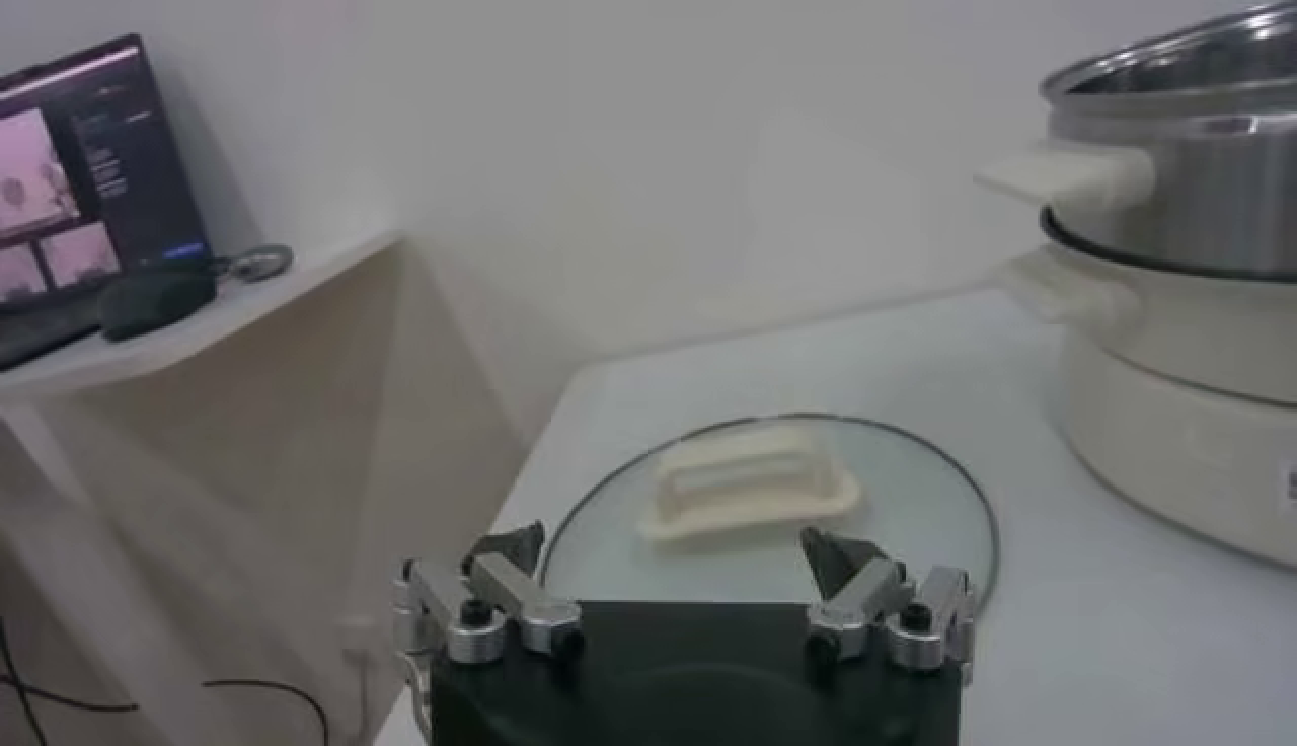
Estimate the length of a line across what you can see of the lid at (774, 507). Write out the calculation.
Physical size ≈ 28.3 cm
Edge pixels: (576, 507), (989, 507)
Size in pixels = 989 − 576 = 413 px
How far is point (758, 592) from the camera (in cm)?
38.6
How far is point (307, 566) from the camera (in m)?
0.996
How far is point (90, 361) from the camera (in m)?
0.488
